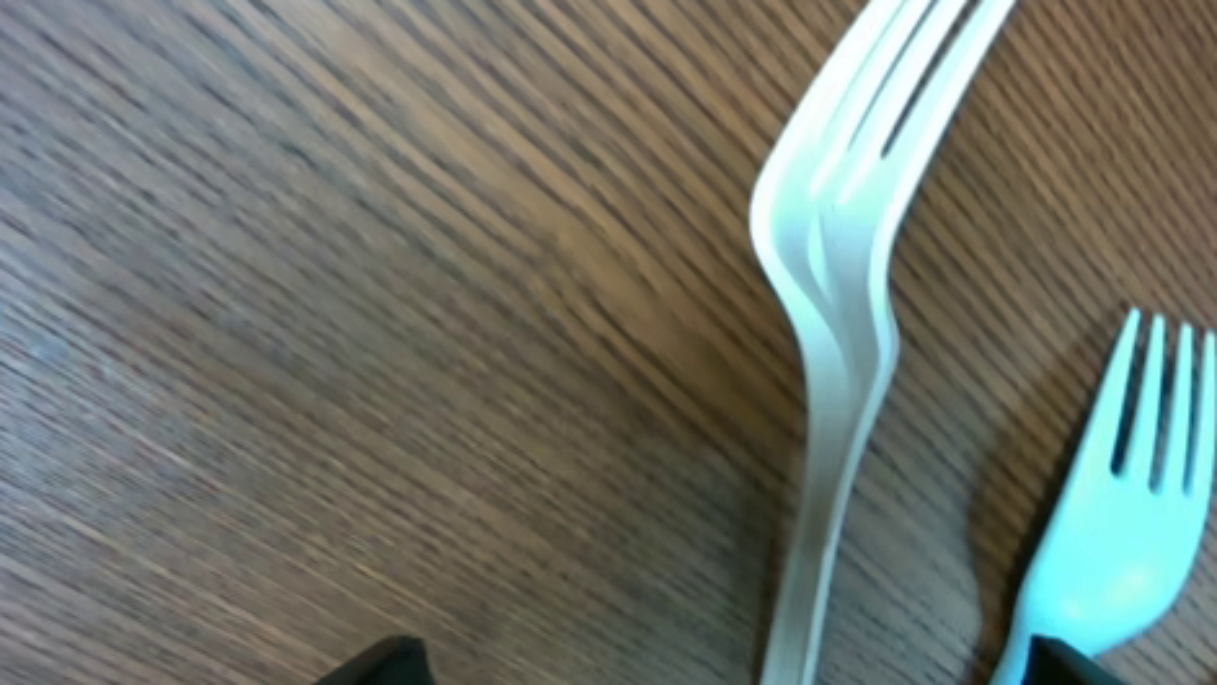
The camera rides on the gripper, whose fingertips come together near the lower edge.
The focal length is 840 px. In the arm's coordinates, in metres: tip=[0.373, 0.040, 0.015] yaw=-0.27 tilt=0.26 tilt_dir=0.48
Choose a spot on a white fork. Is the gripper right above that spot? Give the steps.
White fork: at (864, 133)
Where the gripper would land: (689, 567)
Error right in the picture ≈ 0.022 m
Error up in the picture ≈ 0.060 m
Picture right, in the arm's axes = (cos(yaw), sin(yaw)) = (cos(-0.27), sin(-0.27)) = (0.964, -0.267)
Picture up, in the arm's axes = (-sin(yaw), cos(yaw)) = (0.267, 0.964)
Move = error right × picture right + error up × picture up = 0.022 × (0.964, -0.267) + 0.060 × (0.267, 0.964) = (0.037, 0.052) m
Target = tip + move = (0.373, 0.040) + (0.037, 0.052) = (0.410, 0.092) m
Length of the move = √(0.037² + 0.052²) = 0.064 m
Lined up (within 0.02 m)? 0.064 ≥ 0.02, so no
